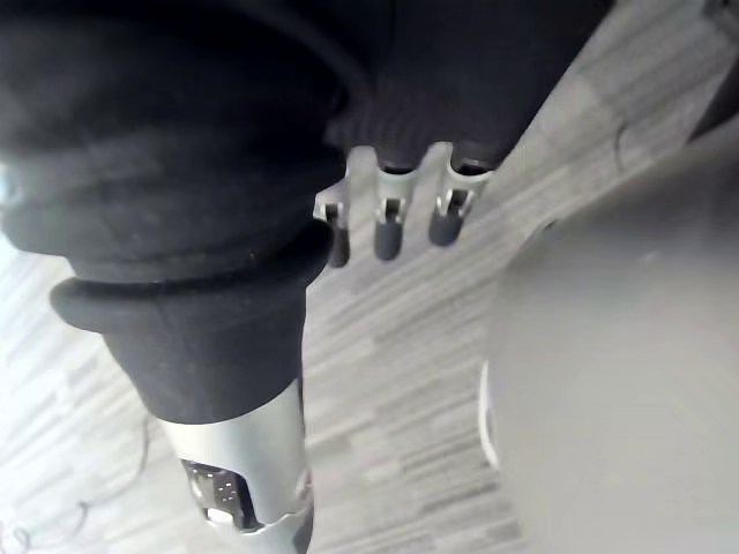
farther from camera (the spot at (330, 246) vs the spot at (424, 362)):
spot at (424, 362)
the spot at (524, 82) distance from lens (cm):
7
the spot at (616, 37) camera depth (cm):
57
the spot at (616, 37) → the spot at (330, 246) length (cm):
77
